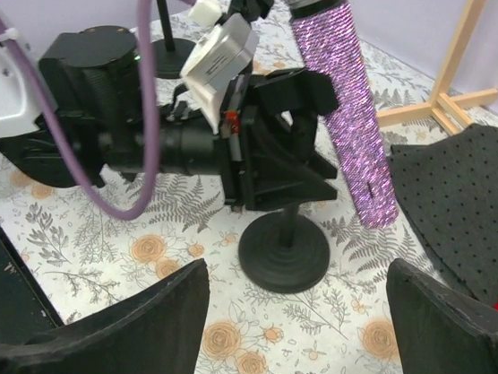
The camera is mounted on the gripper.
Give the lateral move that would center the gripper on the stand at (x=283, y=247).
left 1.8 centimetres
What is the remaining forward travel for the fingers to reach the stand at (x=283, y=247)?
17.9 centimetres
